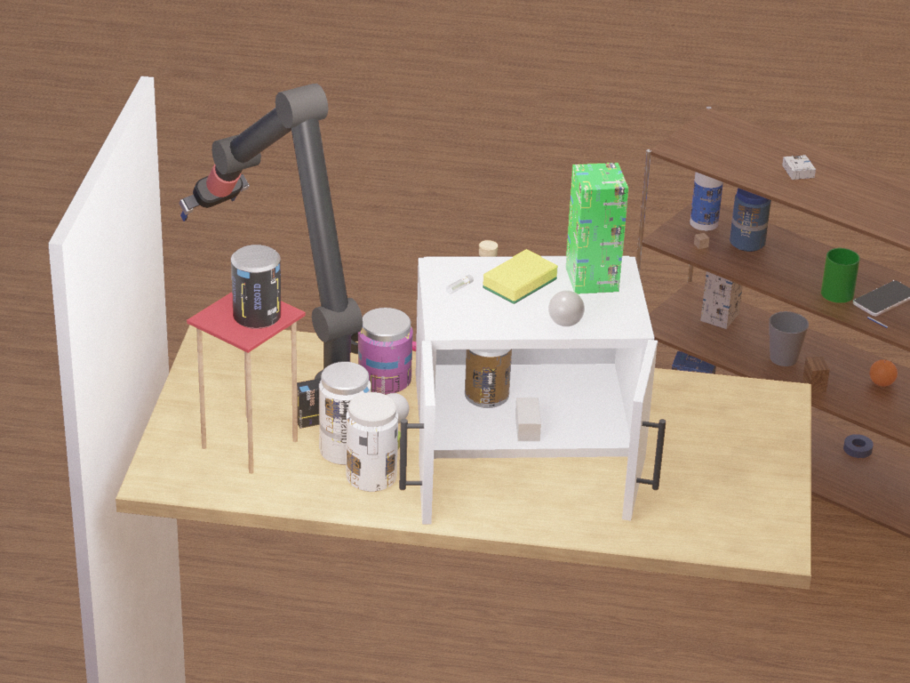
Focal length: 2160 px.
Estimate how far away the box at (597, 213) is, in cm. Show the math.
Physical size ≈ 20.8 cm
Endpoints: (592, 293), (601, 163)
Size in the image = √((601 - 592)² + (293 - 163)²) = 130 px
Depth = focal length × physical size / size in the image = 2160 × 20.8 / 130 = 345.6 cm
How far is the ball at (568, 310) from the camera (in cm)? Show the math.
Physical size ≈ 5.5 cm
Endpoints: (553, 295), (579, 321)
Size in the image = √((579 - 553)² + (321 - 295)²) = 37 px
Depth = focal length × physical size / size in the image = 2160 × 5.5 / 37 = 321.1 cm
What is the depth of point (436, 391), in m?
3.566
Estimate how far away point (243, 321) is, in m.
3.285
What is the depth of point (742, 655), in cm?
445.8
